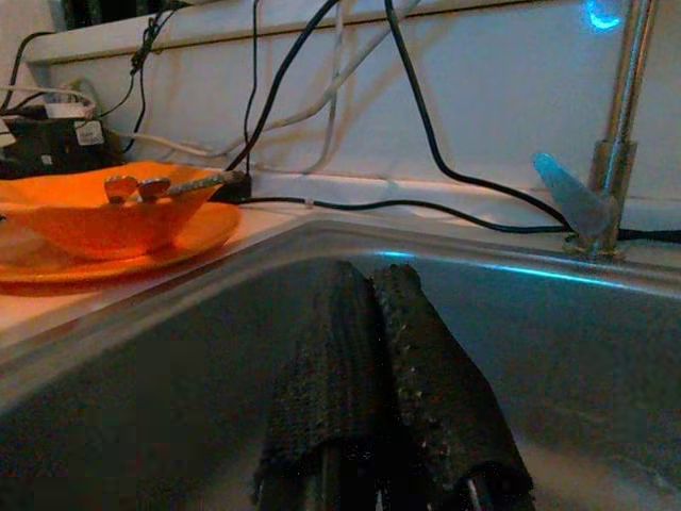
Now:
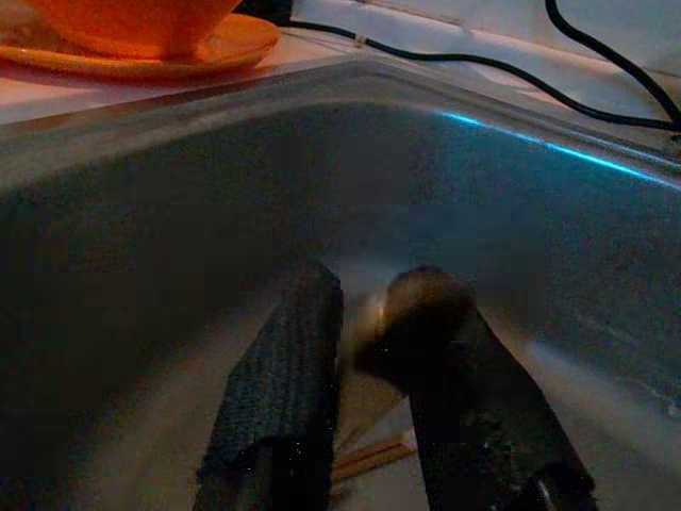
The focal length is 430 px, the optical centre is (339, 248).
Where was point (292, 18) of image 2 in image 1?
[252, 195]
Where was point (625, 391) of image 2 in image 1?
[613, 470]
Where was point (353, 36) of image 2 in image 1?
[303, 201]
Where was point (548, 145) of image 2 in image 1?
[474, 264]
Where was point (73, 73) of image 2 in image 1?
[76, 281]
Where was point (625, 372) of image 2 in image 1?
[605, 450]
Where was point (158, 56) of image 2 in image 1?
[146, 253]
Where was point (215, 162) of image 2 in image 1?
[199, 332]
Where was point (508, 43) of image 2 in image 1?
[426, 187]
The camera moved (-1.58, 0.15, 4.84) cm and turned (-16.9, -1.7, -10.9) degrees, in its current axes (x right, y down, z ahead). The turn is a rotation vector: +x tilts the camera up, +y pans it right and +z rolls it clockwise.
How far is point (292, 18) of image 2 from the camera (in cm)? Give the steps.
Same point in image 1: (252, 195)
Lens distortion: small
Corrected for the turn = (252, 195) rotated by (16.9, 1.7, 10.9) degrees = (283, 42)
Shift in y = 42 - 18 = 24 px
Pixels from centre = 42 - 248 = -206 px
Depth = (focal length * move down - pixels from centre * move ahead) / shift = (430 * 0.15 - (-206) * 4.84) / 24 = (64.5 - (-997.04)) / 24 = 1061.54 / 24 = 44.2 cm
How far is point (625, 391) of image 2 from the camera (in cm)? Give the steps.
Same point in image 1: (613, 470)
Lens distortion: small
Corrected for the turn = (613, 470) rotated by (16.9, 1.7, 10.9) degrees = (568, 372)
Shift in x = 568 - 625 = -57 px
Pixels from centre = 568 - 339 = 229 px
Depth = (focal length * move right - pixels from centre * move ahead) / shift = (430 * (-1.58) - 229 * 4.84) / (-57) = (-679.4 - 1108.36) / (-57) = -1787.76 / (-57) = 31.4 cm
